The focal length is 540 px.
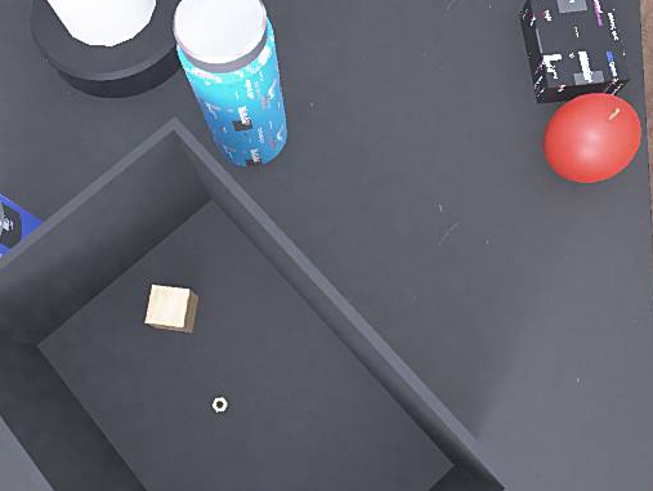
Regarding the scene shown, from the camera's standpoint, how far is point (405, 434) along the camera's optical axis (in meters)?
0.400

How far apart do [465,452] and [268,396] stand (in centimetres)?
16.2

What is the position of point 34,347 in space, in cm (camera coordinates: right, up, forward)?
(-23.4, -8.1, 41.2)

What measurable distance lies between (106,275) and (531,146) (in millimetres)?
367

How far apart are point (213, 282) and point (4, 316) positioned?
0.152m

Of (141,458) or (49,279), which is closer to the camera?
(49,279)

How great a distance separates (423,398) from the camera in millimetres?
295

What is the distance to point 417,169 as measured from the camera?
0.467m

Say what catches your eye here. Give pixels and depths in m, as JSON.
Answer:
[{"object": "jar", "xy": [233, 70], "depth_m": 0.341}, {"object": "cube", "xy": [171, 308], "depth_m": 0.399}]

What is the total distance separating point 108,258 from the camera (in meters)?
0.402

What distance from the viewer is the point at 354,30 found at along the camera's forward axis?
1.663ft

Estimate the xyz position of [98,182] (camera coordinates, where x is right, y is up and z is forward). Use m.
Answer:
(-0.143, 0.039, 0.334)

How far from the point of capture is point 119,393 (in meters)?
0.408

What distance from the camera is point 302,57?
499 millimetres

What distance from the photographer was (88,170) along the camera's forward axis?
1.535ft

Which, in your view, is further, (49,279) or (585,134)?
(585,134)

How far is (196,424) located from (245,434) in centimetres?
3.9
